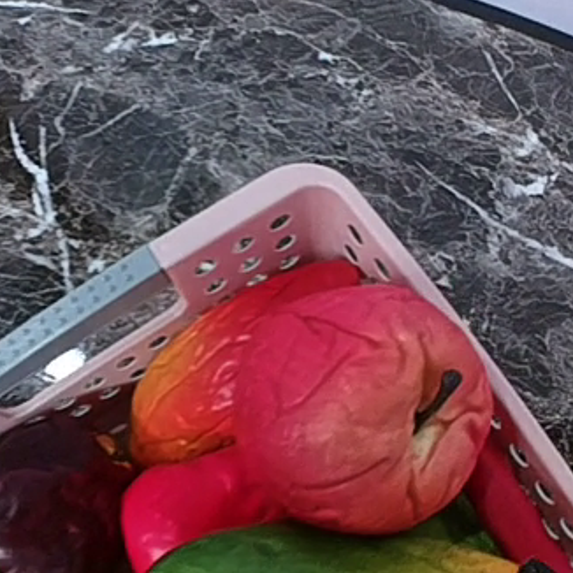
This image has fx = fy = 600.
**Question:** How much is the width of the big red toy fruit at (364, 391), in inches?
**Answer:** About 2.5 inches.

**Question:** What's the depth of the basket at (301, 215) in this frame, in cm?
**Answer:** The camera is 20.0 centimeters from the basket at (301, 215).

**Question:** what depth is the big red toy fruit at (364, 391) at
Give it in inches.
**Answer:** About 5.0 inches.

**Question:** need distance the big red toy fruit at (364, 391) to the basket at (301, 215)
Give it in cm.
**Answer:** Roughly 8.8 centimeters.

